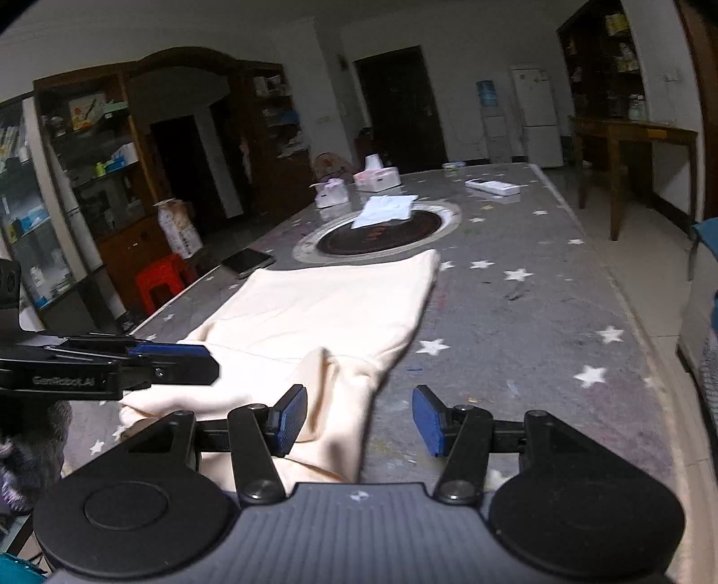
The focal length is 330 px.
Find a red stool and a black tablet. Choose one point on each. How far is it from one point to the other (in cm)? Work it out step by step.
Red stool: pixel (167, 279), depth ~ 186.2 cm
Black tablet: pixel (247, 262), depth ~ 60.6 cm
Difference in the image plane ~ 100.9 cm
Depth difference = 186.2 - 60.6 = 125.6 cm
Distance = sqrt(difference in the image plane**2 + depth difference**2) = sqrt(100.9**2 + 125.6**2) = 161.1 cm
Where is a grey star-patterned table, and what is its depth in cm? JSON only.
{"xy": [516, 342], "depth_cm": 25.1}
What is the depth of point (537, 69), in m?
2.987
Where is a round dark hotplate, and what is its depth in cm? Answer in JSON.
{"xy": [382, 229], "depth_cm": 60.4}
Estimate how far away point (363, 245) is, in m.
0.556
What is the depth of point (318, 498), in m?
0.053
